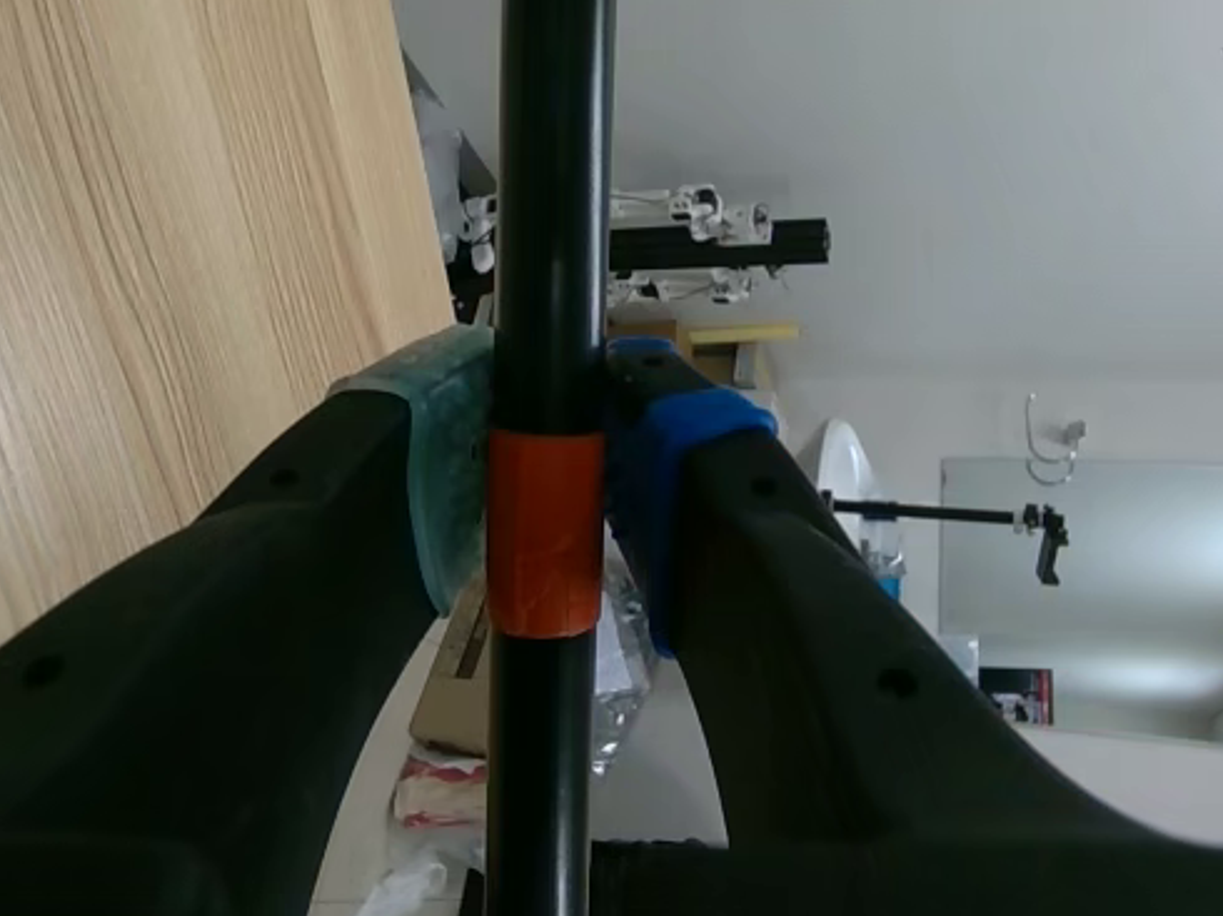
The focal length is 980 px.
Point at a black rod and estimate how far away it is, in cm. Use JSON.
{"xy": [557, 126], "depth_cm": 10.7}
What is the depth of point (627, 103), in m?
1.660
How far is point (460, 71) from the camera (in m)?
1.666
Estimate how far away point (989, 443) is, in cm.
225.4
